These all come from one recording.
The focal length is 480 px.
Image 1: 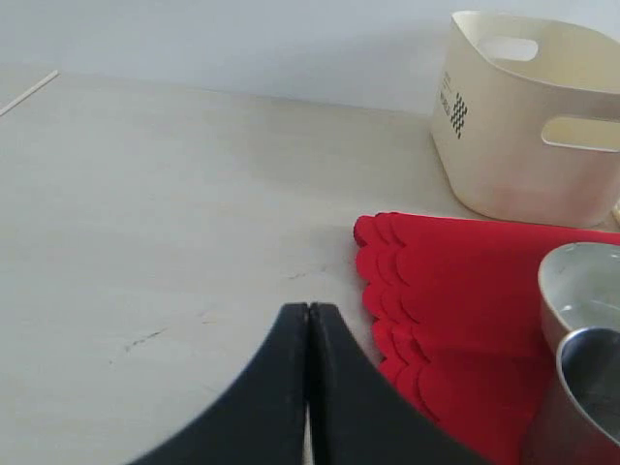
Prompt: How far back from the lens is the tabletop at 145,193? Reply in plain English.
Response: The z-distance from the camera to the tabletop at 145,193 is 45.6 centimeters.

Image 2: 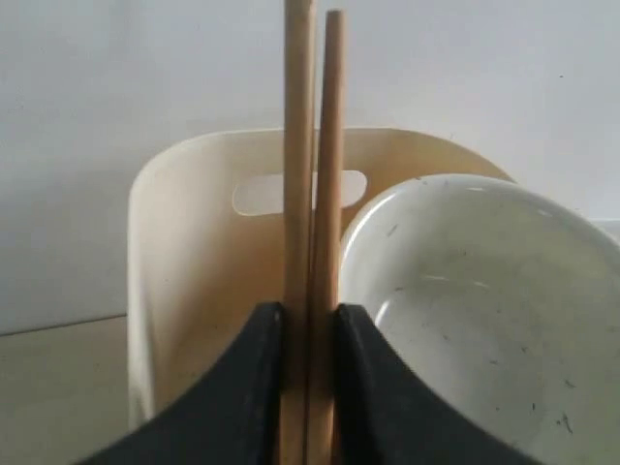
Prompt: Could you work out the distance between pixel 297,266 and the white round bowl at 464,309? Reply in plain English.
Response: A straight line from pixel 297,266 to the white round bowl at 464,309 would be 12.0 centimeters long.

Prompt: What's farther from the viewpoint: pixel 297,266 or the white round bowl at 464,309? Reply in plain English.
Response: When pixel 297,266 and the white round bowl at 464,309 are compared by camera distance, the farther is the white round bowl at 464,309.

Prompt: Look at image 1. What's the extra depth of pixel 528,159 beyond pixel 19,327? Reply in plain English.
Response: Subtracting the depth of pixel 19,327 from that of pixel 528,159 gives 10.1 centimeters.

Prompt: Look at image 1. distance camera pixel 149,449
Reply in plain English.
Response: The distance between the lens and pixel 149,449 is 26.3 centimeters.

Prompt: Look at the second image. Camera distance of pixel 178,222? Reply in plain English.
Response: The distance between the lens and pixel 178,222 is 21.3 centimeters.

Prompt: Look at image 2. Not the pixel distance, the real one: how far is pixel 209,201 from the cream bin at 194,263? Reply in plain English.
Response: Pixel 209,201 and the cream bin at 194,263 are 3.6 centimeters apart.

